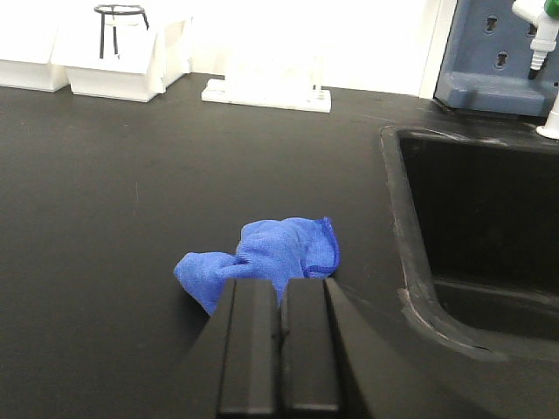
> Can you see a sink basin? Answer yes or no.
yes
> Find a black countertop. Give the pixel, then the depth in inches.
<106, 227>, 15.7 inches
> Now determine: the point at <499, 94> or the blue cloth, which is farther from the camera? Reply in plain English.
That's the point at <499, 94>.
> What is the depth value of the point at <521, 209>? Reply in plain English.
Its depth is about 27.1 inches.
